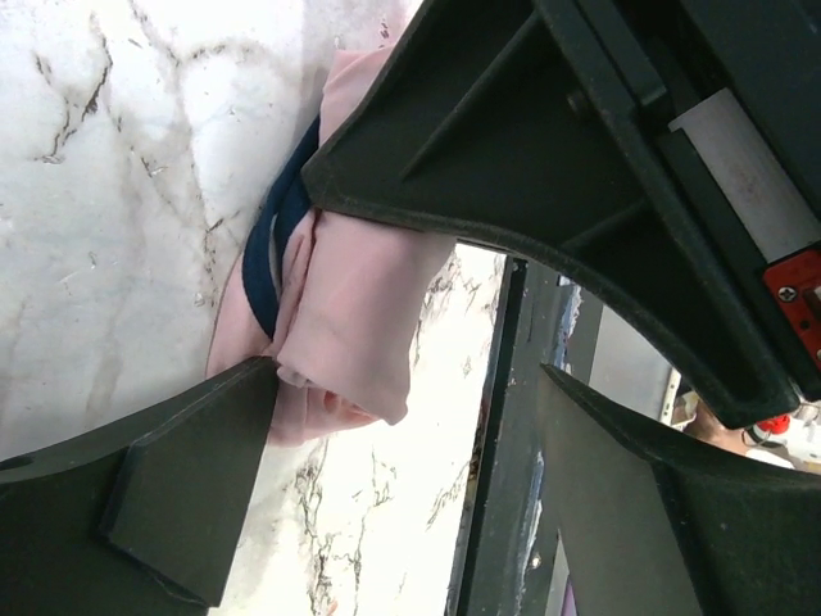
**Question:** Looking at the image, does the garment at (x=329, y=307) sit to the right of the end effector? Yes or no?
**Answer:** no

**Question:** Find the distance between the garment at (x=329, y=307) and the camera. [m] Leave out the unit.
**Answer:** 0.127

